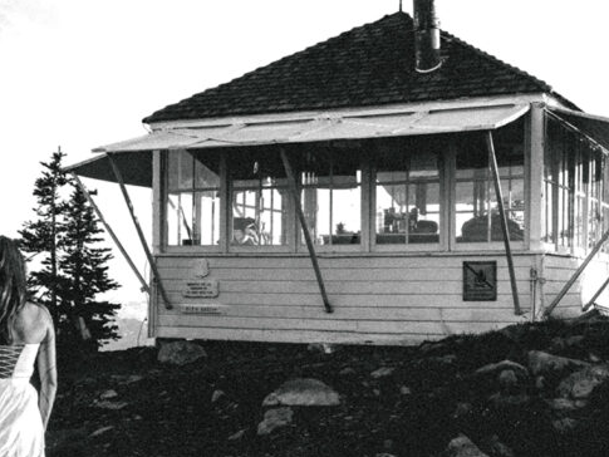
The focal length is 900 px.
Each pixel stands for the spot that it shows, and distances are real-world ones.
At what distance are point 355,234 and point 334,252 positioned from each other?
454 millimetres

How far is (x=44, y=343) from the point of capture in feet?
15.9

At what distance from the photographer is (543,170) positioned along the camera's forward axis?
13.4 meters

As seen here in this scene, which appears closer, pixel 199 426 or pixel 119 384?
pixel 199 426

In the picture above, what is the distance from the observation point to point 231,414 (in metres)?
9.85

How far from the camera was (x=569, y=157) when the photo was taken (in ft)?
49.7

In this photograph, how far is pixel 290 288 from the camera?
47.5 feet

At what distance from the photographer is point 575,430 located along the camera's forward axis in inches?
329

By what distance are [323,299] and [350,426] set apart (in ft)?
17.3

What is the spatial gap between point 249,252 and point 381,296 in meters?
2.36

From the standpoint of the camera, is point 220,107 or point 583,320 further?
point 220,107

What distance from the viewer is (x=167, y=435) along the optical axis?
928 centimetres

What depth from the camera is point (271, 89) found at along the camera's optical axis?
1560 centimetres

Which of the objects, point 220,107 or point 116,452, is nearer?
point 116,452

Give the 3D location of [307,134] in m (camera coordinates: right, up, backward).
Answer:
(0.04, 1.32, -12.99)

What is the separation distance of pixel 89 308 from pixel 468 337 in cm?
2066

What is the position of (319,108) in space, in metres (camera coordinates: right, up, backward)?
(0.24, 1.90, -14.60)

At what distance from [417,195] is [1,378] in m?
10.00

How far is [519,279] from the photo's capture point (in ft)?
43.2

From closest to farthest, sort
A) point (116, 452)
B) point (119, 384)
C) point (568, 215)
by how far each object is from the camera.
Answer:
point (116, 452) < point (119, 384) < point (568, 215)

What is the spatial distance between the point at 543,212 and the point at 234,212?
5006 millimetres

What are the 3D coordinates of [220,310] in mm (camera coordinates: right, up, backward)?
(-1396, -1367, -14882)

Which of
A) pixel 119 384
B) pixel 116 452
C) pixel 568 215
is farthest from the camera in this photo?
pixel 568 215
